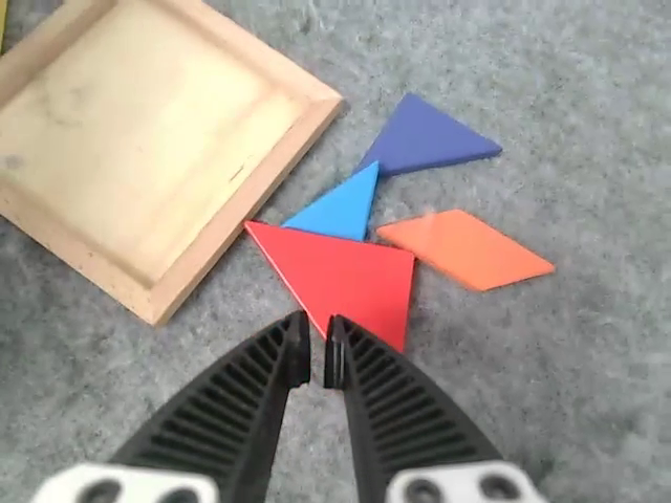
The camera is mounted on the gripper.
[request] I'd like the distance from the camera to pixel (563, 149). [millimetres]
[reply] Around 216 mm
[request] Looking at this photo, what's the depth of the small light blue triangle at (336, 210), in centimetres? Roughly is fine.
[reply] Around 19 cm
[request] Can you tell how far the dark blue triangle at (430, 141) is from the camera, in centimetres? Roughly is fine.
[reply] Around 20 cm
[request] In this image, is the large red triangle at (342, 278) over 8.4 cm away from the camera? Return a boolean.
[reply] True
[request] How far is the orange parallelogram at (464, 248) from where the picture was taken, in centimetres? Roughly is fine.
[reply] Around 19 cm
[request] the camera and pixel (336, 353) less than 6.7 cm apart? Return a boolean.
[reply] False
